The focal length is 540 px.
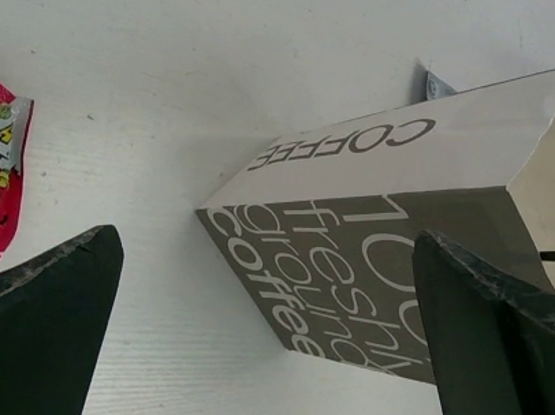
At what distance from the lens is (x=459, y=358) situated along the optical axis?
11.1 centimetres

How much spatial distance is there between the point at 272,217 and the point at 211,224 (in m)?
0.07

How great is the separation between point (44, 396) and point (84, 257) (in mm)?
32

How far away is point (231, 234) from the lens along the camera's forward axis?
1.131 feet

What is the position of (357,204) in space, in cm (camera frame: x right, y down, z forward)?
(3.7, -0.2, 24.6)

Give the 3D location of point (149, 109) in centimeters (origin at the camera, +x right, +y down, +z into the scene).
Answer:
(-8.3, -6.3, 34.5)

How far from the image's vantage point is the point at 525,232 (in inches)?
7.62

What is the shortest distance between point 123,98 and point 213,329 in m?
0.16

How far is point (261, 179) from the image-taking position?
0.34 m

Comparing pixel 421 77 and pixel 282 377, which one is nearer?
pixel 282 377

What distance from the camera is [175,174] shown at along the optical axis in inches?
13.94

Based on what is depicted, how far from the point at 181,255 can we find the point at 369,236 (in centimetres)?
14.9

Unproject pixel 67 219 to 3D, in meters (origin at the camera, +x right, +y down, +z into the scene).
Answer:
(-0.122, 0.007, 0.312)

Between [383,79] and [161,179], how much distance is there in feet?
0.77

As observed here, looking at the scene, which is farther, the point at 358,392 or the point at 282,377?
the point at 358,392

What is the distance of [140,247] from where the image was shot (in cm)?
33.8

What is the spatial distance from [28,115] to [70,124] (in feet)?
0.08

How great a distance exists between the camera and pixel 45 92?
308 millimetres

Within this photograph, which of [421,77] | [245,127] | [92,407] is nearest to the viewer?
[92,407]

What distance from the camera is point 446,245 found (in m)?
0.12

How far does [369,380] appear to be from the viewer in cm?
44.8

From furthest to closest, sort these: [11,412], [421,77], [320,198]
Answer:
[421,77], [320,198], [11,412]

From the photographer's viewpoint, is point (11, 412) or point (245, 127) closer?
point (11, 412)
